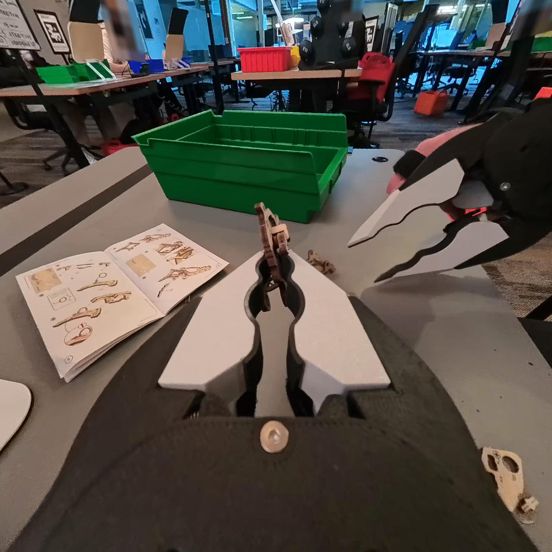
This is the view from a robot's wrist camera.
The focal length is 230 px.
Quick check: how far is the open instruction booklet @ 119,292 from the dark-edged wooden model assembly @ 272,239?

8.1 in.

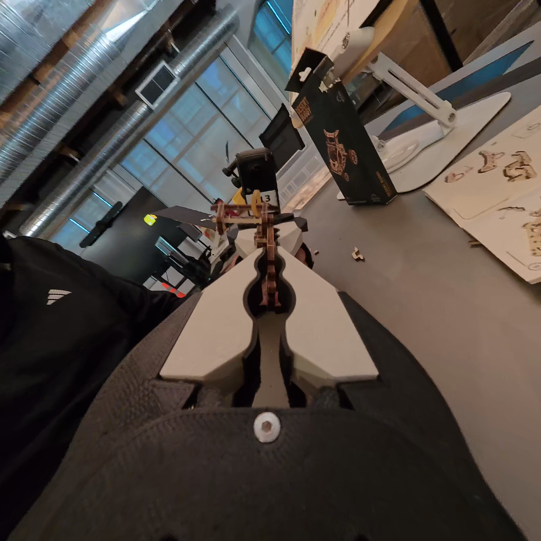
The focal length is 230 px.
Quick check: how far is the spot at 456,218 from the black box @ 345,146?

6.4 in.

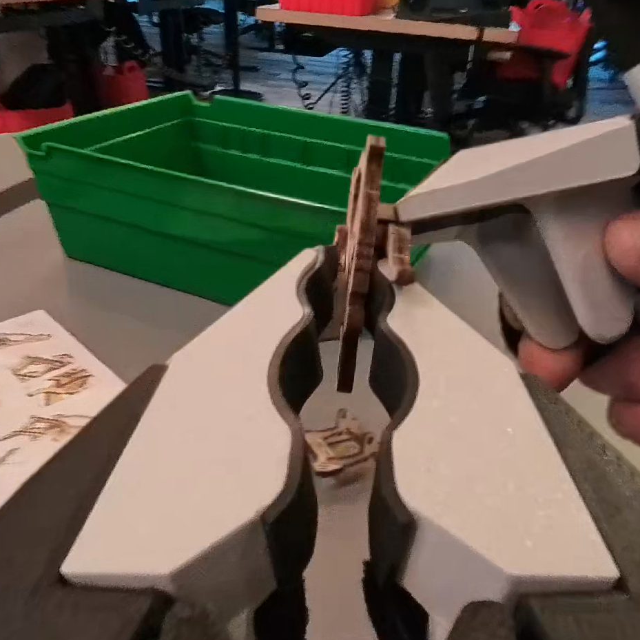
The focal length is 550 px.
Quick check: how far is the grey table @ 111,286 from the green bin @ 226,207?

5.4 in.

